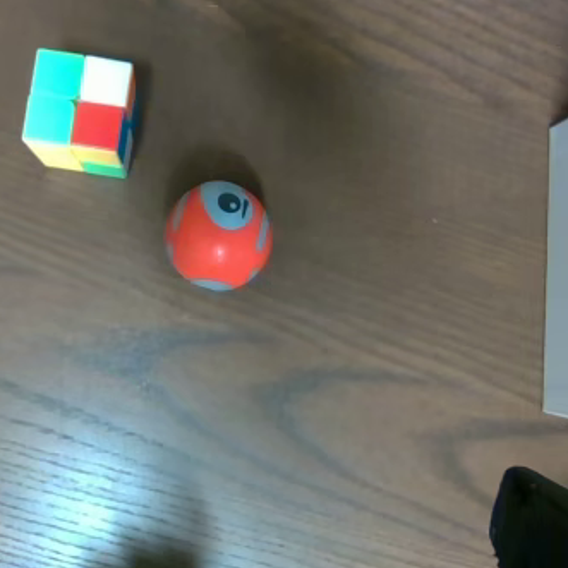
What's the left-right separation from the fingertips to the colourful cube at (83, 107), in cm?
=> 7.1 centimetres to the left
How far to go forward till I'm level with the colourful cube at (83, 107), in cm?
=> 23.0 centimetres
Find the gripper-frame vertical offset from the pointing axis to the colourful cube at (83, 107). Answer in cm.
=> 3.5 centimetres up
